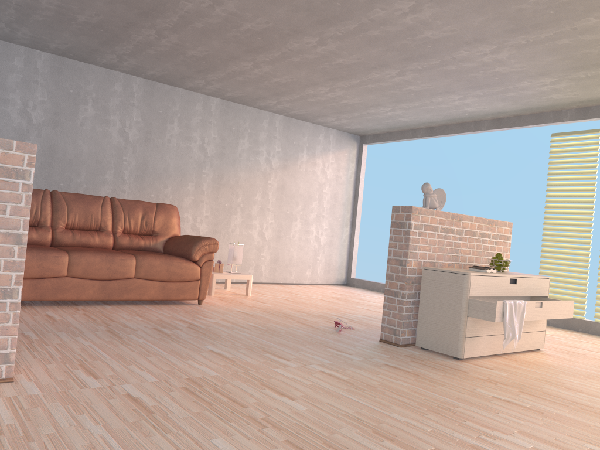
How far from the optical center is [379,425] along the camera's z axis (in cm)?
218

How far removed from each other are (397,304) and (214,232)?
363cm

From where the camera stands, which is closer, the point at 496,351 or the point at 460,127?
the point at 496,351

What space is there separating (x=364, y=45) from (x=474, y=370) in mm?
2840

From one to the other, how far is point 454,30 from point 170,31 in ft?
8.08

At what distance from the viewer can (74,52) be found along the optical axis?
18.2 feet

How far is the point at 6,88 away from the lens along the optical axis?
5.41m

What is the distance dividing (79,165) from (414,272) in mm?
4029

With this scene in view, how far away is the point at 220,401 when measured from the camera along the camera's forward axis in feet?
7.52

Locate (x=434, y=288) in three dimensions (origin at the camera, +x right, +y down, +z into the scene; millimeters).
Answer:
(983, 464, 3797)

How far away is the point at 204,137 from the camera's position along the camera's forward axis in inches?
269

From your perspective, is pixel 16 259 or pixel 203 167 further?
pixel 203 167

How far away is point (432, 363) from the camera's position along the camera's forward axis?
11.2 ft

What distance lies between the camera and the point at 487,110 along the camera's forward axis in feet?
20.6

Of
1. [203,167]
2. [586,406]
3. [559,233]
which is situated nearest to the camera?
[586,406]

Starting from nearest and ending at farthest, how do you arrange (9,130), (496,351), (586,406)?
(586,406) → (496,351) → (9,130)

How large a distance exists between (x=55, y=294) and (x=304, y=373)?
238 cm

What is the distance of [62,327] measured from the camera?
3.47 m

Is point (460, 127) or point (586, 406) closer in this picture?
point (586, 406)

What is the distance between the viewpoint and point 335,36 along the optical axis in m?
4.41

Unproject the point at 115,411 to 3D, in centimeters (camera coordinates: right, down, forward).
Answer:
(-73, 74, 206)

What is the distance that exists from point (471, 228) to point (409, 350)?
4.07 feet

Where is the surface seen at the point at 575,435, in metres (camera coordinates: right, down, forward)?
(1.21, 0.93, 2.28)
